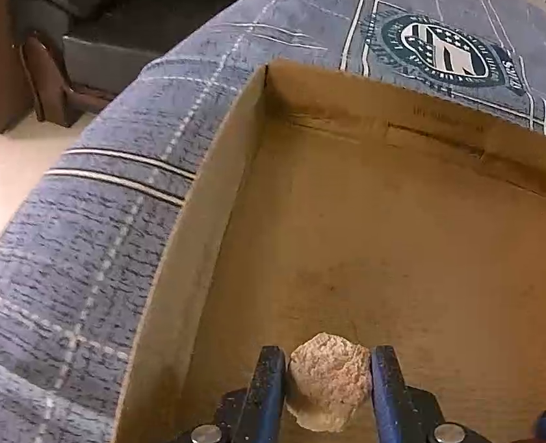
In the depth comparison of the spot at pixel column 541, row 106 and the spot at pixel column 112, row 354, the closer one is the spot at pixel column 112, row 354.
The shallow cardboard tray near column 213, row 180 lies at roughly 153 millimeters from the camera.
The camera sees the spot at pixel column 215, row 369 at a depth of 136 millimeters.
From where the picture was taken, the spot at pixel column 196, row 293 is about 143 millimeters away.
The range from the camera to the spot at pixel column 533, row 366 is 144 millimeters.
